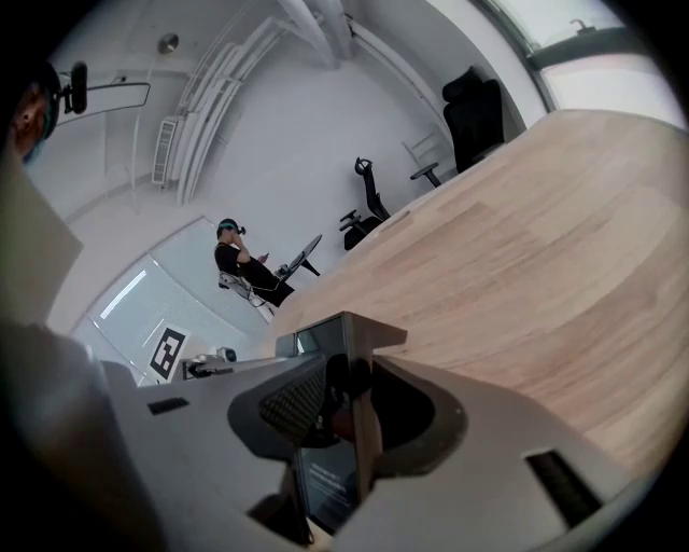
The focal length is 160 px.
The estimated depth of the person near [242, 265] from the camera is 4.4 feet.
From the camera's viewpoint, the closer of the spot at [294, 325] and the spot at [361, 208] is the spot at [294, 325].
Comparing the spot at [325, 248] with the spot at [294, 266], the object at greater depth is the spot at [325, 248].
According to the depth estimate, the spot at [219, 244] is 4.3 feet from the camera.
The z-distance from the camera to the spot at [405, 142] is 4.7 feet.
